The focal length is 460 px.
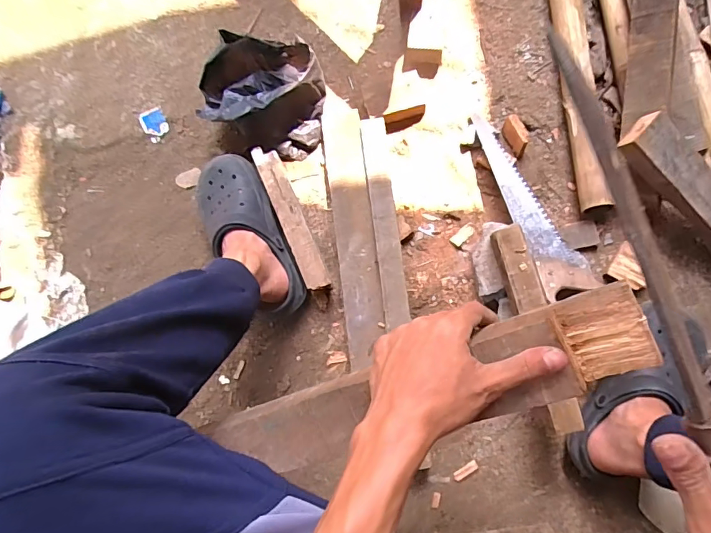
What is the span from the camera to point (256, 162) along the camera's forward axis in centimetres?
74.7

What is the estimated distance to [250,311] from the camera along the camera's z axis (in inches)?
21.97

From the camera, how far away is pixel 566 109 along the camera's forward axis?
72.3 cm

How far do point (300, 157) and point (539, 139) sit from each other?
15.89 inches

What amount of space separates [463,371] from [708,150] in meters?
0.623

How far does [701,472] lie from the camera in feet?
0.813

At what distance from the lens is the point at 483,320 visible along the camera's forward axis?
0.374 meters

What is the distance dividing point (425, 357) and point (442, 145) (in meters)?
0.537

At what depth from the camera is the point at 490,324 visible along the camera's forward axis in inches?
14.78

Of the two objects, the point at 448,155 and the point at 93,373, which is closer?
the point at 93,373

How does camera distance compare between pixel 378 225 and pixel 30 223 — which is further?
pixel 30 223

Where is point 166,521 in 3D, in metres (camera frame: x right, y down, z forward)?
(-0.115, 0.157, 0.291)

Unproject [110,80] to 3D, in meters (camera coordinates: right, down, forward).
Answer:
(-0.436, -0.333, 0.853)

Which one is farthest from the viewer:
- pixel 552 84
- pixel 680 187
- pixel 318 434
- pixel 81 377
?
pixel 552 84

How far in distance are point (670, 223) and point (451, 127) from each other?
37.7 centimetres

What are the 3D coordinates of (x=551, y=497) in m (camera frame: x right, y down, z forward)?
(0.294, 0.345, 0.677)

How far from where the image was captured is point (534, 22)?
78.0cm

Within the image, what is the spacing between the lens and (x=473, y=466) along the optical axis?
2.283 ft

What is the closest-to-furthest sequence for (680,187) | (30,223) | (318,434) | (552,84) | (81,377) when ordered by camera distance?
(81,377)
(318,434)
(680,187)
(552,84)
(30,223)

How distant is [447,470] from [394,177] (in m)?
0.482

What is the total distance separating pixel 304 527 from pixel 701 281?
2.265ft

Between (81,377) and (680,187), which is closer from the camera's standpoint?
(81,377)

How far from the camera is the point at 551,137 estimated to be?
75.0 centimetres
